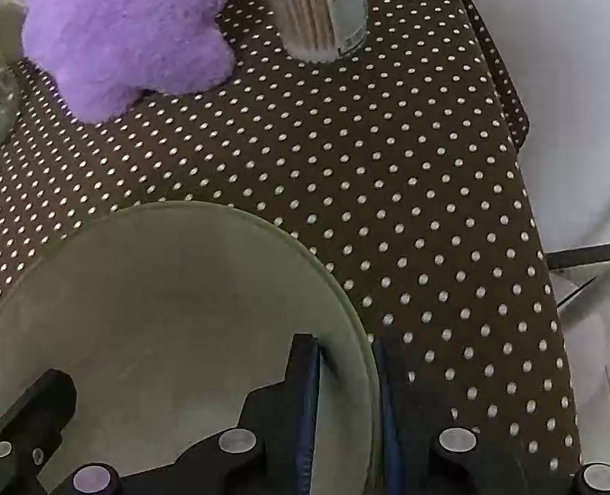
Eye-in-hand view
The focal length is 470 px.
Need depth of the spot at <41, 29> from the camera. About 22.5 cm.
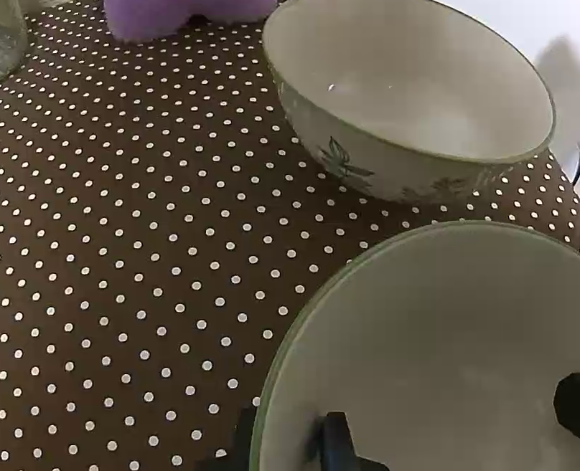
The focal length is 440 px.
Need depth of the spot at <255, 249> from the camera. About 18.9 cm.
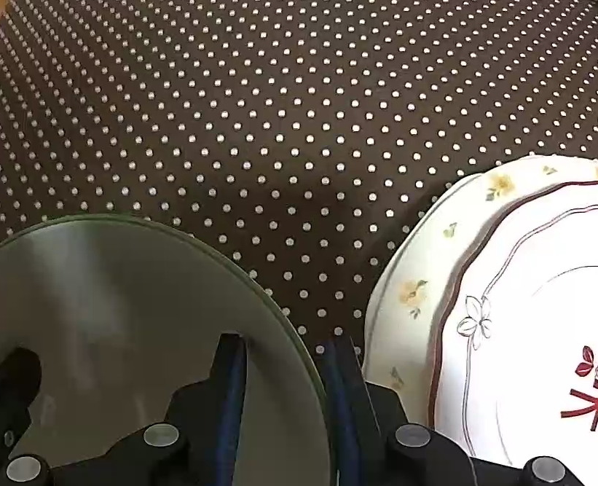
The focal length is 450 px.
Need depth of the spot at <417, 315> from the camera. About 16.0 cm.
